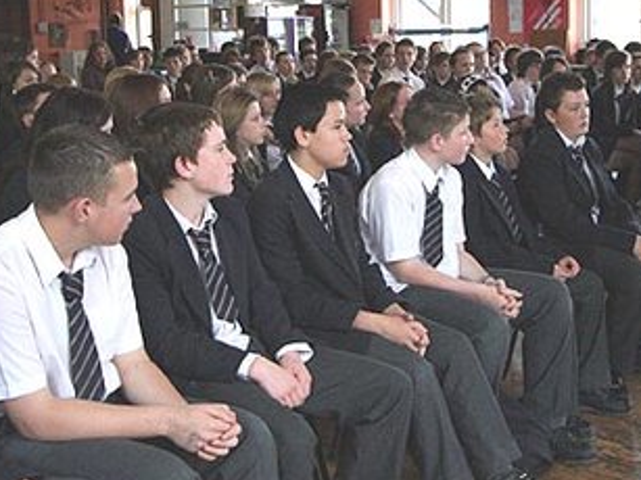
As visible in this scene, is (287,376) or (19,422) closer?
(19,422)

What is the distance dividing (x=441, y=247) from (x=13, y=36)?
1166cm

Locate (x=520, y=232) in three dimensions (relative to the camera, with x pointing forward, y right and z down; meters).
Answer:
(3.84, 0.74, -0.03)

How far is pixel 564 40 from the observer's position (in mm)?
12006

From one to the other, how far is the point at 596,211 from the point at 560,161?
1.07ft

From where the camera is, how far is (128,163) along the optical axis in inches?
91.5

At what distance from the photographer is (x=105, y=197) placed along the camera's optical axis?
2.28 metres

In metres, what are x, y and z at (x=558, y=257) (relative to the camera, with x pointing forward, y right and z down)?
(3.83, 0.88, 0.07)

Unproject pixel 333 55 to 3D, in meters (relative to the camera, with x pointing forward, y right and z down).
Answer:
(8.07, 0.10, -1.44)

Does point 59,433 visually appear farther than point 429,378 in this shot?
No

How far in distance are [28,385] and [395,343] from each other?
1.09m

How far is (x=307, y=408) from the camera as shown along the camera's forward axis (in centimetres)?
273

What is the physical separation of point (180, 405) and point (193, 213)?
1.85ft

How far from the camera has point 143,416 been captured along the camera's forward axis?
2.30 m

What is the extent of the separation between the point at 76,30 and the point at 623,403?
11.9m

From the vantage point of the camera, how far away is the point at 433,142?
10.9 ft

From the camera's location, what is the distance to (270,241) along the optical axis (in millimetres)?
3066

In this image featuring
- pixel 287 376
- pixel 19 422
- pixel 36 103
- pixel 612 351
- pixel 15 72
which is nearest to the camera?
pixel 19 422

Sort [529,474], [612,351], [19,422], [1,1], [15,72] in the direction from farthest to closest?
[1,1] > [15,72] > [612,351] > [529,474] > [19,422]

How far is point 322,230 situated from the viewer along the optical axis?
3086 millimetres

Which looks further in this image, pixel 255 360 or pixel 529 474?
pixel 529 474

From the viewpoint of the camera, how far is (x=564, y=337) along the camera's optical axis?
132 inches

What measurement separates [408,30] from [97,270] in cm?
1188
